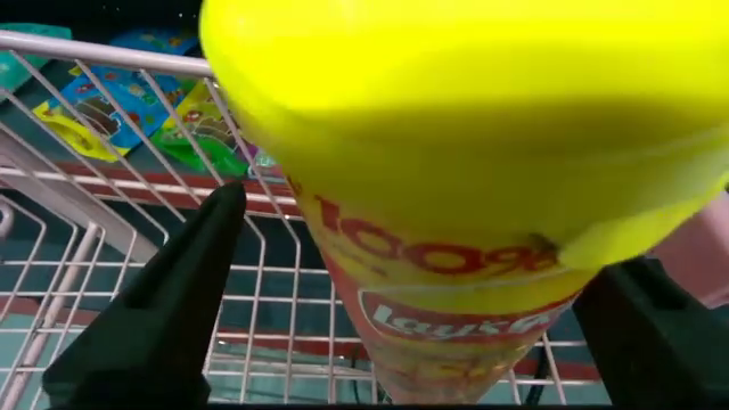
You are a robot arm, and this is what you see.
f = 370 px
Q1. Using depth, how far is the point at (647, 353) from the point at (155, 324)? No need to be exact.
A1. about 100 millimetres

Q2. How far back from the lens is the point at (111, 393)? No need to be exact.
A2. about 65 millimetres

Q3. The point at (647, 353) further away than the point at (690, 269)?
A3. no

Q4. Identify whichever of the point at (215, 244) and the point at (155, 43) lies farther from the camera.
A4. the point at (155, 43)

Q5. At what distance from the camera does the point at (145, 329) appear? No need to be exact.
A5. about 71 millimetres

Q6. Give the depth of the point at (155, 324) relative to the camera. No need to be exact.
A6. about 73 millimetres

Q7. Now find how far the point at (155, 43) is from the point at (215, 244). No need to be exact.
A7. about 523 millimetres

